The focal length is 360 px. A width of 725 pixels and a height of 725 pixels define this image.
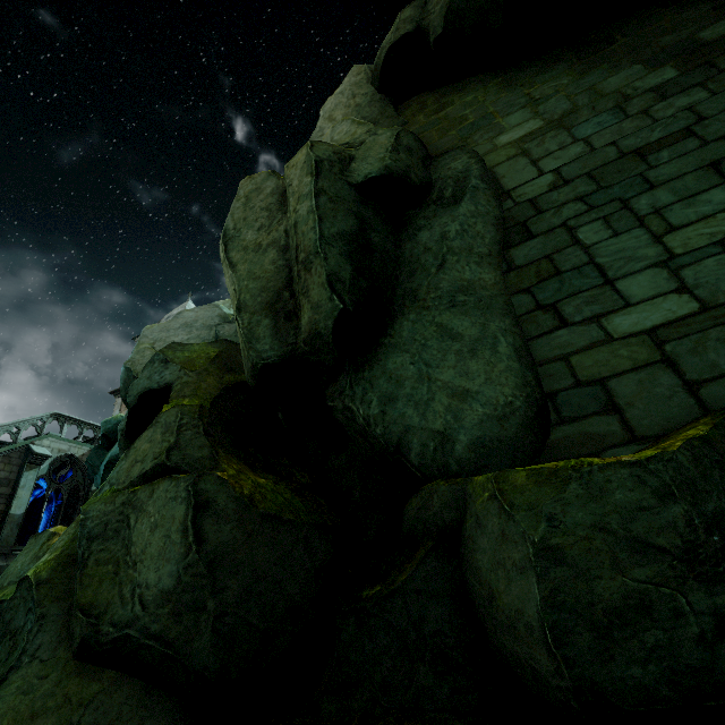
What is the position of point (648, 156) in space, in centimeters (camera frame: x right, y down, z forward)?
(461, -332, 585)

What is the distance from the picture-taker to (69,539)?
5441 millimetres

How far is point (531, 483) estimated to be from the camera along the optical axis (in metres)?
3.05

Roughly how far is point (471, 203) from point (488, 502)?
5466mm

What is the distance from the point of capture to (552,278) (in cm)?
557

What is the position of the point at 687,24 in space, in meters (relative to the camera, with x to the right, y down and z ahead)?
(6.09, -6.35, 6.80)

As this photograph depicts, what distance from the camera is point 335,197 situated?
6625 mm

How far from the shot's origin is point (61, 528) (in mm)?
6215

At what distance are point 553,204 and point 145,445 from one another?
7991 millimetres

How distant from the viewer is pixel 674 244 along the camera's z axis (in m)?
5.05

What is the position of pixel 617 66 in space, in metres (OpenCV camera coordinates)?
(4.96, -5.75, 7.04)

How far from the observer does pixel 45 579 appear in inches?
192

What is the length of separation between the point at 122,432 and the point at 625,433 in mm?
9443

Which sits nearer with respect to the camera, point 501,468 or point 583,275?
point 501,468

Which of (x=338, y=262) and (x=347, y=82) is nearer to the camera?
(x=338, y=262)

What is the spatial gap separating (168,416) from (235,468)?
5.30 feet

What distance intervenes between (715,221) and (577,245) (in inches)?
64.6

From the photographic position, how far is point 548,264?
570cm

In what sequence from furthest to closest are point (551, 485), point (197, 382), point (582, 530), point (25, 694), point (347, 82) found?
point (347, 82) → point (197, 382) → point (25, 694) → point (551, 485) → point (582, 530)

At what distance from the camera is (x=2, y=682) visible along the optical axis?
4.16 m

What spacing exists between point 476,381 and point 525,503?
7.57 ft

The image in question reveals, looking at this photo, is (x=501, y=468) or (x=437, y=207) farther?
(x=437, y=207)

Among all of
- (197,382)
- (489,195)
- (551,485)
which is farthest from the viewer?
(197,382)
